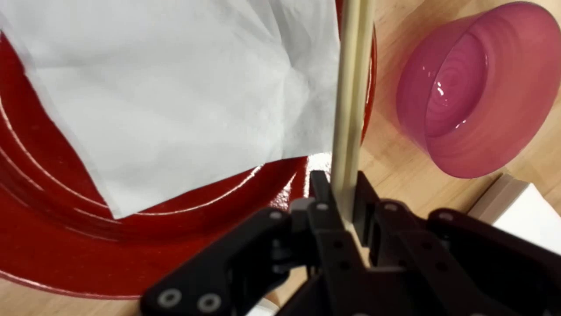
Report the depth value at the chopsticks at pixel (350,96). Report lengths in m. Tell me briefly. Along the camera's viewing axis, the chopsticks at pixel (350,96) is 0.133 m out.
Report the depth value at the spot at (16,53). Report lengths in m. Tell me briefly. Along the camera's viewing axis, the spot at (16,53) is 0.156 m out.
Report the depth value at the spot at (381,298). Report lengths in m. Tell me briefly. Along the camera's viewing axis, the spot at (381,298) is 0.079 m out.
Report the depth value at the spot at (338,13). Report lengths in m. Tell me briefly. Along the camera's viewing axis, the spot at (338,13) is 0.177 m out.
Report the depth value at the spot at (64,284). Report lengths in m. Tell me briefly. Along the camera's viewing axis, the spot at (64,284) is 0.189 m out.
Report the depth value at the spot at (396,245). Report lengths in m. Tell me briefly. Along the camera's viewing axis, the spot at (396,245) is 0.103 m out.
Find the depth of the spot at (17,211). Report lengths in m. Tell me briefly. The estimated depth of the spot at (17,211) from the camera is 0.174 m.
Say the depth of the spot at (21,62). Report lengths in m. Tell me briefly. The camera is separated from the spot at (21,62) by 0.159 m.
